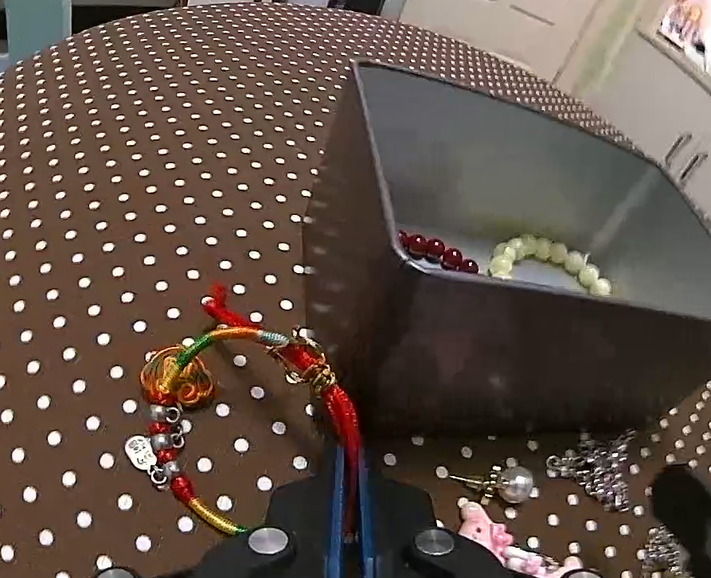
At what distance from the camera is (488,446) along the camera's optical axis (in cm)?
14.4

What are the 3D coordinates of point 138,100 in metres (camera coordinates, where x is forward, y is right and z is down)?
(0.216, -0.108, -0.096)

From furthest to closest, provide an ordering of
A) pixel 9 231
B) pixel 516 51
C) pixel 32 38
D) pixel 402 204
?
1. pixel 516 51
2. pixel 32 38
3. pixel 402 204
4. pixel 9 231

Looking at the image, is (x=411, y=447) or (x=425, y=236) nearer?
(x=411, y=447)

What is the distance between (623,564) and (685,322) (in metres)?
0.08

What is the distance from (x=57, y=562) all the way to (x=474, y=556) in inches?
3.69

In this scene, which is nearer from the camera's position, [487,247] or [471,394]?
[471,394]

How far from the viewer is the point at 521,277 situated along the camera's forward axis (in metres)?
0.20

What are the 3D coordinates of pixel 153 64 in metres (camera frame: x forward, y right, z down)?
(0.245, -0.115, -0.131)

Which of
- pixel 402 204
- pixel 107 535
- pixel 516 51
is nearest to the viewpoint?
pixel 107 535

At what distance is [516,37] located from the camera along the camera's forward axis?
195.6 cm

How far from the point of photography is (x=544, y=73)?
2.10 m

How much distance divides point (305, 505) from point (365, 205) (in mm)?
64

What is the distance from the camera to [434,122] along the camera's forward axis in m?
0.16

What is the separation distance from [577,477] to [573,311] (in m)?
0.08

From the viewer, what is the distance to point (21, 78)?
0.674ft

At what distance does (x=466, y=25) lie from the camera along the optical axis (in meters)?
1.92

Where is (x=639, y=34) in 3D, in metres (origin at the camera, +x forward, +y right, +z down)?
(1.021, 0.757, -0.697)

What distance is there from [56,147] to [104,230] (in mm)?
62

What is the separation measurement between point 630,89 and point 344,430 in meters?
1.33

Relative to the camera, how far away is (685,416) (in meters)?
0.18

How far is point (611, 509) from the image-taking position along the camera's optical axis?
0.455ft

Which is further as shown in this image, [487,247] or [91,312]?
[487,247]
